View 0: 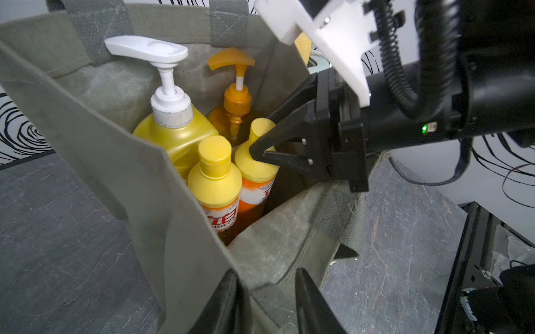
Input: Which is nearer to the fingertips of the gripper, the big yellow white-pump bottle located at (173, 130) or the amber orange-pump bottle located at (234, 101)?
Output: The big yellow white-pump bottle is closer.
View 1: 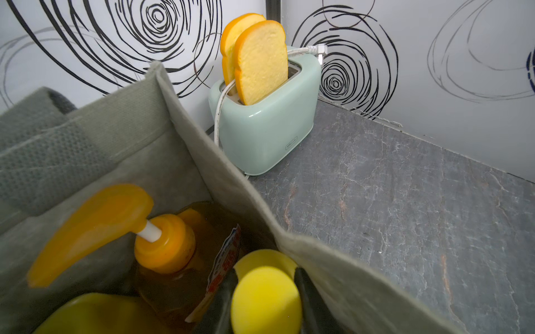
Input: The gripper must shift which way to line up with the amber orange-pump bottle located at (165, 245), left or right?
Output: left
